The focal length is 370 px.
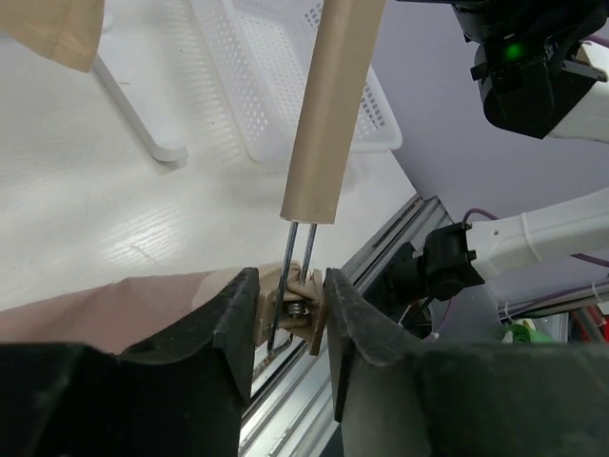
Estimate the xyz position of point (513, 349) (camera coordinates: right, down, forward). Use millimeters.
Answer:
(19, 11, 34)

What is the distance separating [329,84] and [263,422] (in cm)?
9.8

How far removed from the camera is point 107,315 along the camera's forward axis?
312 millimetres

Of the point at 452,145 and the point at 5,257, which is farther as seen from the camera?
the point at 452,145

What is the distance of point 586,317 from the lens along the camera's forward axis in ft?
3.570

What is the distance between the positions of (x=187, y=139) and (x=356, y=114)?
0.359 metres

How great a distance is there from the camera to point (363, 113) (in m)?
0.614

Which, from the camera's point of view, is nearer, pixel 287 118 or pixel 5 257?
pixel 5 257

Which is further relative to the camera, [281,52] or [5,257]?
[281,52]

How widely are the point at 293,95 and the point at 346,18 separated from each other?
1.702 ft

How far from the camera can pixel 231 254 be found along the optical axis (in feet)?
1.392

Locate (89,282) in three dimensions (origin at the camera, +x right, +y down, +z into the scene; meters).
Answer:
(-0.188, 0.042, 0.319)

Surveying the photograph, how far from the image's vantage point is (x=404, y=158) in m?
0.806

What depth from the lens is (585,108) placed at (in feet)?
0.922

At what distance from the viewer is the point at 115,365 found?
0.109 ft

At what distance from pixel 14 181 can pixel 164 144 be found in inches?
5.41

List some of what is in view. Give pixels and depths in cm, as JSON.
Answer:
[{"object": "clip", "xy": [297, 312], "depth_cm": 12.6}]

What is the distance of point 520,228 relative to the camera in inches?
17.86
